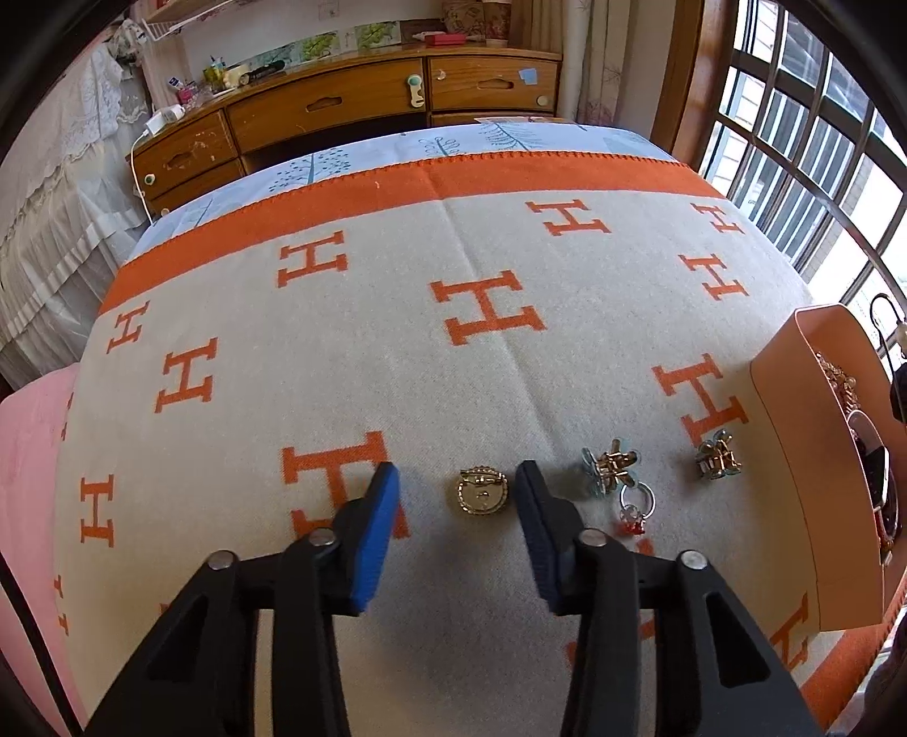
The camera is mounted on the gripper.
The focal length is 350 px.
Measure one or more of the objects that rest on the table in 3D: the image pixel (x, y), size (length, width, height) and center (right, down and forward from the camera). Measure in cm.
- small metal hair claw: [609, 472]; [2.2, 1.8, 1.6]; [6.0, 3.7, 11.9] cm

